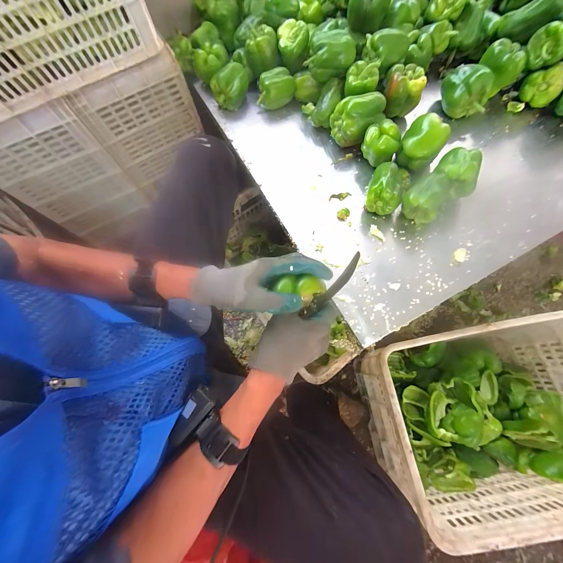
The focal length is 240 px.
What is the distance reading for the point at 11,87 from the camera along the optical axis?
0.495m

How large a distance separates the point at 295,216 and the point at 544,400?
2.706 ft

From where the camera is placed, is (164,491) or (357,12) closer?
(164,491)

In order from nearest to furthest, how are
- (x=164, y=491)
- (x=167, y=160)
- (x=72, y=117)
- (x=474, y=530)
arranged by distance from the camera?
(x=164, y=491) → (x=474, y=530) → (x=72, y=117) → (x=167, y=160)

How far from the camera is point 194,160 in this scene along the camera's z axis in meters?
0.477

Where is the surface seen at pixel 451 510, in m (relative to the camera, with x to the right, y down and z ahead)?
(0.349, 0.472, 0.495)

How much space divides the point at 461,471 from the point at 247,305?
65.0 cm

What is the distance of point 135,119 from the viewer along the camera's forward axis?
2.184 ft

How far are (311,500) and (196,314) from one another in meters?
0.331

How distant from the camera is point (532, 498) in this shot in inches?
19.39

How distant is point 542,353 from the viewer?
26.23 inches

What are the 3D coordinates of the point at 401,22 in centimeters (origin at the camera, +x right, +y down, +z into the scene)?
(31.1, -67.1, 62.3)

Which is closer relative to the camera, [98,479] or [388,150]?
[98,479]

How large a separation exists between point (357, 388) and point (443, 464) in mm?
255

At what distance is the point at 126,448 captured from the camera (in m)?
0.241

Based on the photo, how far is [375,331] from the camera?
0.448 m

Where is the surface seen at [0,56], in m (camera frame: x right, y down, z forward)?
(-0.534, -0.427, 0.457)

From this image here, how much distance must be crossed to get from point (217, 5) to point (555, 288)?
1.394m

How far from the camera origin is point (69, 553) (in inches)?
7.79

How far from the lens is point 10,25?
440mm

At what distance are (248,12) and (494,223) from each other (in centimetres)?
87.1

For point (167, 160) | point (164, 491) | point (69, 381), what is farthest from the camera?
point (167, 160)

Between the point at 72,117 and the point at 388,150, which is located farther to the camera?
the point at 72,117
